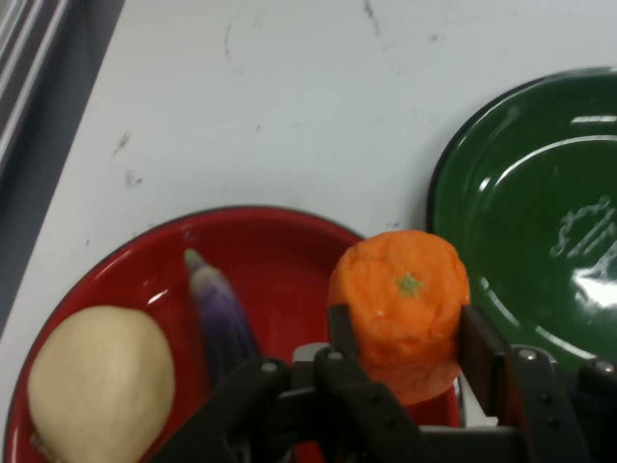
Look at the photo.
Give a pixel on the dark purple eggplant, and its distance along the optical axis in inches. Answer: (224, 324), 12.7in
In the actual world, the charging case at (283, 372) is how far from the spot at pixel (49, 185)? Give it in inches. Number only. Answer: Not found.
